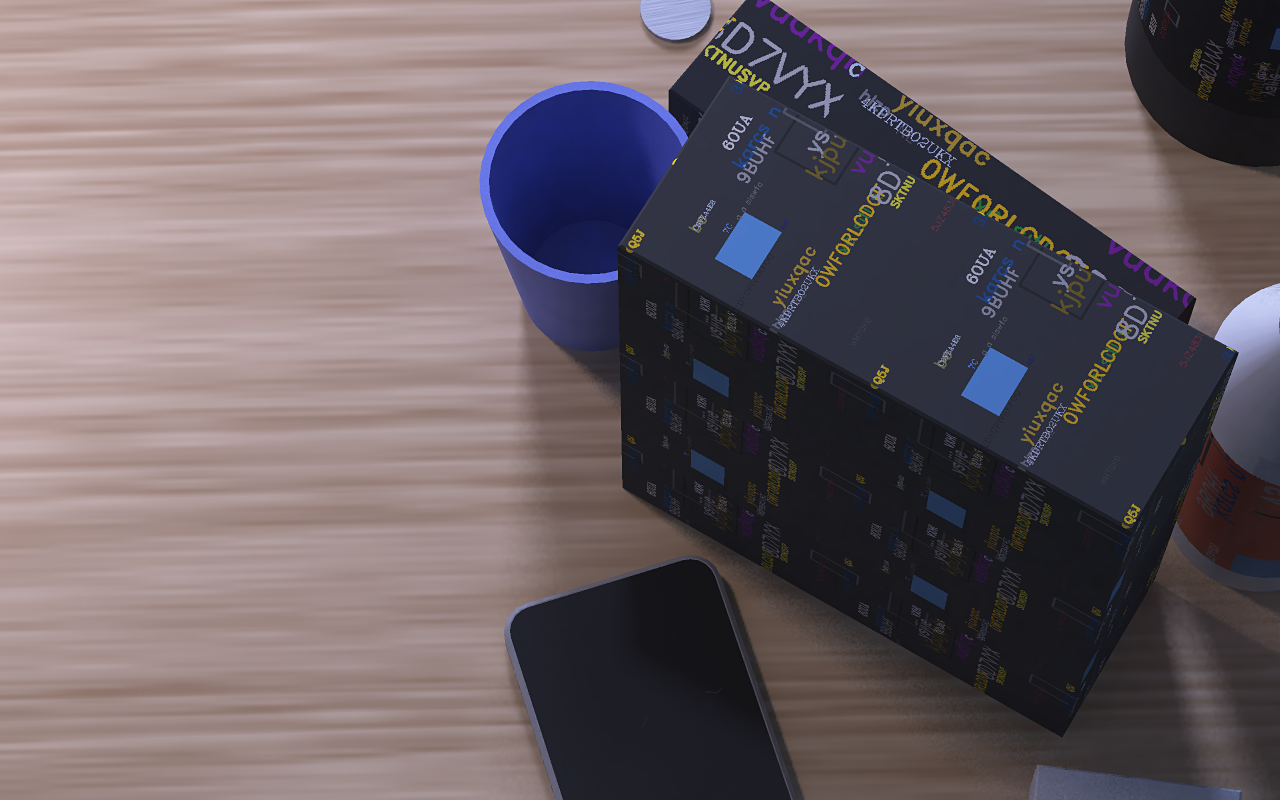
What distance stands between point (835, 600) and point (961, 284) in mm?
204

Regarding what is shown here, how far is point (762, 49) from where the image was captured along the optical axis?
4.524 feet

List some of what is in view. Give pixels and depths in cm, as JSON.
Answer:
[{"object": "cup", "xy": [574, 199], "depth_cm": 138.0}]

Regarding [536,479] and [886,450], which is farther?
[536,479]

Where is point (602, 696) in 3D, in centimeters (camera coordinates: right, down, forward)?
(-1.2, 9.5, 133.2)

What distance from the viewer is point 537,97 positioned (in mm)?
1319

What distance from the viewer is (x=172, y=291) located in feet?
4.560

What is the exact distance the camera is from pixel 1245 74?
52.76 inches

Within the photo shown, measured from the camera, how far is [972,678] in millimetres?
1333

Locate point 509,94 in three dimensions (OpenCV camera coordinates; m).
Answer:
(-0.044, -0.104, 1.414)

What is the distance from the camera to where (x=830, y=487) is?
4.093 ft

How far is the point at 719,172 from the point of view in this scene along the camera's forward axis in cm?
117.6

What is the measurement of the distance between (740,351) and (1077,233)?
0.679 ft

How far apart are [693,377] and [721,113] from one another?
8.9 centimetres

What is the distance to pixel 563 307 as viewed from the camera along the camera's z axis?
1.331 m

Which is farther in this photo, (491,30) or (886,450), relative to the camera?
(491,30)

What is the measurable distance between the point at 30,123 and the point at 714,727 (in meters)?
0.316

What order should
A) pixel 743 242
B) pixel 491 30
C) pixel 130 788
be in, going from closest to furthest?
pixel 743 242 < pixel 130 788 < pixel 491 30
